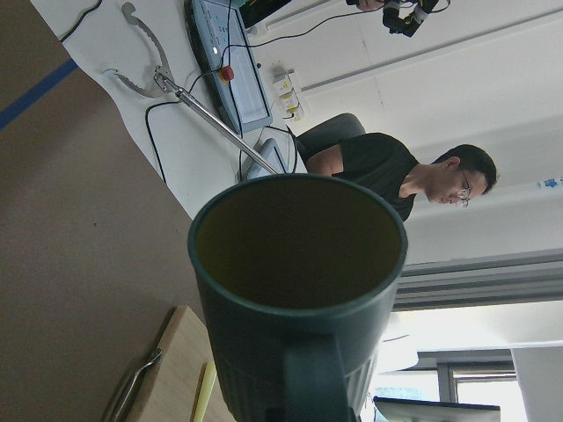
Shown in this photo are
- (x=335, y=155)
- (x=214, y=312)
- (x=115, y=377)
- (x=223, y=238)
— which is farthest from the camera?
(x=335, y=155)

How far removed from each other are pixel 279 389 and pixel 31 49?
0.38m

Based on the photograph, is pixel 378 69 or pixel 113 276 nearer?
pixel 113 276

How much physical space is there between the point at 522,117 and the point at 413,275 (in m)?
2.36

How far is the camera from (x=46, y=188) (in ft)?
1.18

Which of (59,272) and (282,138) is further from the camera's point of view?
(282,138)

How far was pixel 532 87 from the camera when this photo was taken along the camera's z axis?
7.459ft

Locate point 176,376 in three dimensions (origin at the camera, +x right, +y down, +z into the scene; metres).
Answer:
(-0.116, 0.179, 0.448)

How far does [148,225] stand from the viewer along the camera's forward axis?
47.0 cm

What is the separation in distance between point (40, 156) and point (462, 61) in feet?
7.75

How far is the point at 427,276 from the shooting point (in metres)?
0.50

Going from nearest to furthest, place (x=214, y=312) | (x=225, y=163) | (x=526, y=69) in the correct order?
(x=214, y=312)
(x=225, y=163)
(x=526, y=69)

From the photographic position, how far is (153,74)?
27.30 inches

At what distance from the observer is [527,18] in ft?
6.67

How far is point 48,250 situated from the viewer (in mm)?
353

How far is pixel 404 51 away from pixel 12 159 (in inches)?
89.87

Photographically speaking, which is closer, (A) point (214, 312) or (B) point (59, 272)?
(A) point (214, 312)

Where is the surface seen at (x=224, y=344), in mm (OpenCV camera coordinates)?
(-20, 47, 146)

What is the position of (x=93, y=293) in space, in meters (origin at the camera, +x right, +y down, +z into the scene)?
(-0.178, 0.076, 0.388)

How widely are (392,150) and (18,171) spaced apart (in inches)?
54.76

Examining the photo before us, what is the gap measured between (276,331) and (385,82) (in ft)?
8.15

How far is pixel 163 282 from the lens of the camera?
0.48m

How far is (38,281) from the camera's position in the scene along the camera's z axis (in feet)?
1.11
